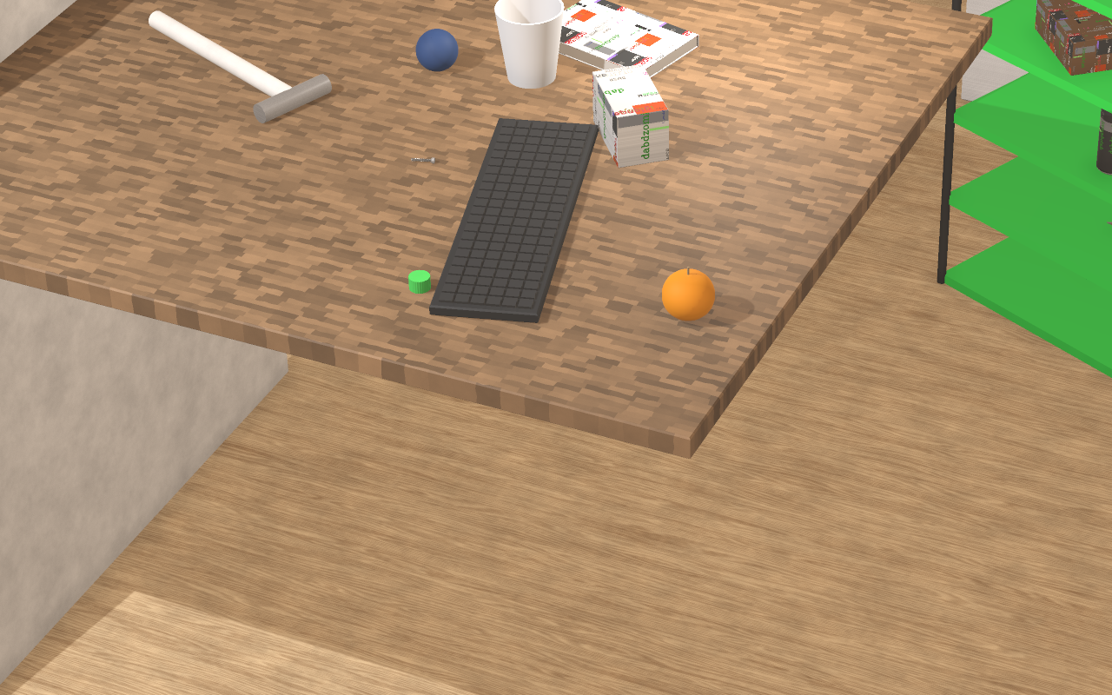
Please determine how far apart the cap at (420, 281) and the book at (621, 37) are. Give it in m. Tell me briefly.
That's roughly 0.62 meters.
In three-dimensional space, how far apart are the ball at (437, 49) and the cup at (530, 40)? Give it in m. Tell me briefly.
Straight line: 0.14 meters.
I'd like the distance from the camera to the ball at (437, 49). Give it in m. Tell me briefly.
Around 4.01 meters.
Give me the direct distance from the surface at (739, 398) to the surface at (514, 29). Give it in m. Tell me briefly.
About 1.23 meters, straight-line.
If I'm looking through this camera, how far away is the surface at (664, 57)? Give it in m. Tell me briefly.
It's 4.04 meters away.
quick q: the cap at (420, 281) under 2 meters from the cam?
No
